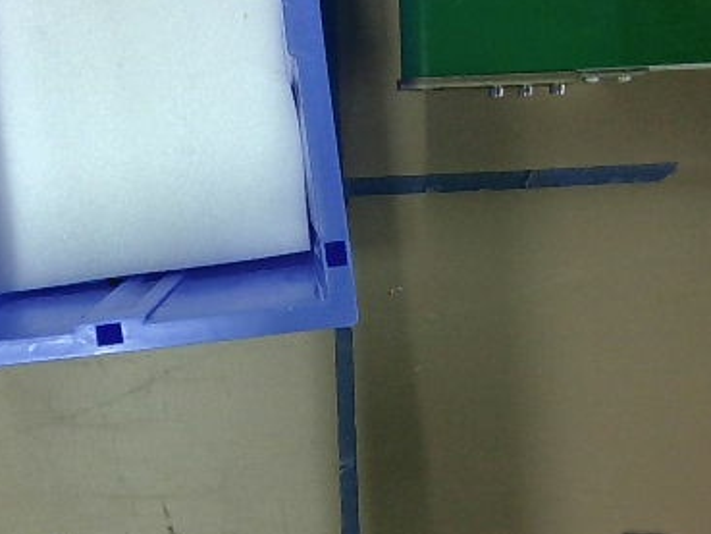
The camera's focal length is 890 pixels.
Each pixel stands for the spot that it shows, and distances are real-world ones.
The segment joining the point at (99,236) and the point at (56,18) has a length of 112 mm.
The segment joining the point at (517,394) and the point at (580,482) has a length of 63 mm.
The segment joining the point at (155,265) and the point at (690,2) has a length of 284 mm.
